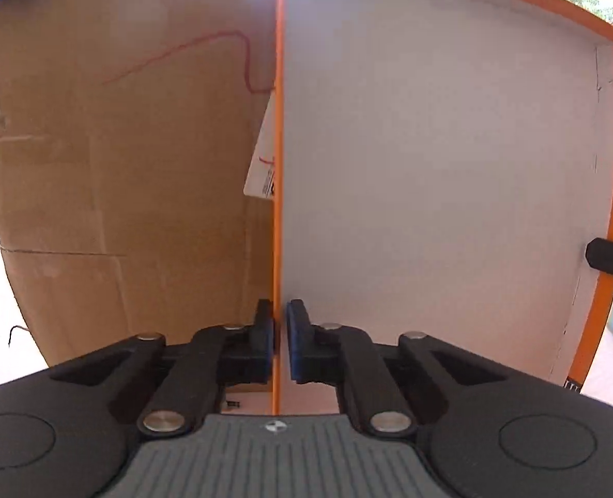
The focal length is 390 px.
Prompt: Point [502, 168] or point [266, 283]: which one is farther away from the camera?
Response: point [266, 283]

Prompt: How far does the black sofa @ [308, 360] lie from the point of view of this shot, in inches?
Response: I can't tell, because I don't see any black sofa.

Prompt: dist point [322, 237] to the brown box @ [120, 164], in inches?
Response: approx. 3.7 in

